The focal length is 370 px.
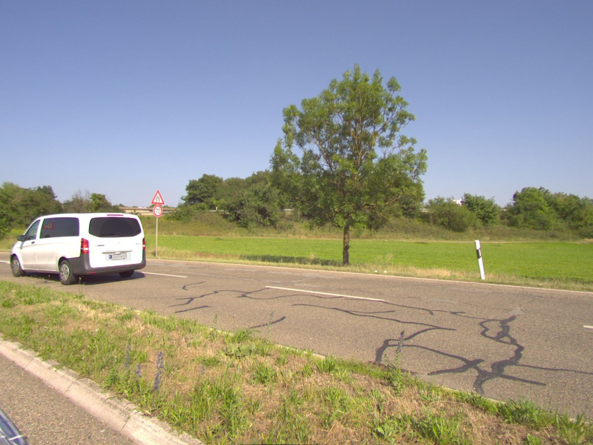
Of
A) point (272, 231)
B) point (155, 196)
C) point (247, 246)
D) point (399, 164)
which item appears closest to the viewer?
point (399, 164)

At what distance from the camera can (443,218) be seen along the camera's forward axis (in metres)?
63.3

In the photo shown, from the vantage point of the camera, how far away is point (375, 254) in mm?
26239

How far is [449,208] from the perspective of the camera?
206ft

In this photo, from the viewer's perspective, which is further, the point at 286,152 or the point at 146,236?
the point at 286,152

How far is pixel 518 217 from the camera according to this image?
69734 millimetres

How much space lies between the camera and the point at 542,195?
72330mm

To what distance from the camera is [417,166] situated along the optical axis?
1361 cm

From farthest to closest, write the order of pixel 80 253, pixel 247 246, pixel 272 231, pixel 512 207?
pixel 512 207
pixel 272 231
pixel 247 246
pixel 80 253

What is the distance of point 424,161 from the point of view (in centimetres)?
1331

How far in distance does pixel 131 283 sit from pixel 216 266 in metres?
4.18

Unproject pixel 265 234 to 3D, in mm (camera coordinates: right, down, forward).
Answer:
(-4664, 1687, 55630)

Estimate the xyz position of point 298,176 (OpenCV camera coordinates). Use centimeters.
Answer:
(8, -167, 1391)

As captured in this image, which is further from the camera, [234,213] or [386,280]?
[234,213]

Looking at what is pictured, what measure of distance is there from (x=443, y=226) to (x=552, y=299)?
5916 cm

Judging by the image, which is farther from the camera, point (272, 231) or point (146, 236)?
point (272, 231)

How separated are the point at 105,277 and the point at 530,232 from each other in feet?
239

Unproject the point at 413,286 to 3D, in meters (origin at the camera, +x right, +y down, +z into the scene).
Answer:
(2.72, 1.45, 8.77)

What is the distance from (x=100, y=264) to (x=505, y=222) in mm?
72949

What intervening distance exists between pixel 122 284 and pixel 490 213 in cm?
6938

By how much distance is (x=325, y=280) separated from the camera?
9882 mm

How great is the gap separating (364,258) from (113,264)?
17263 mm

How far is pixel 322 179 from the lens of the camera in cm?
1490
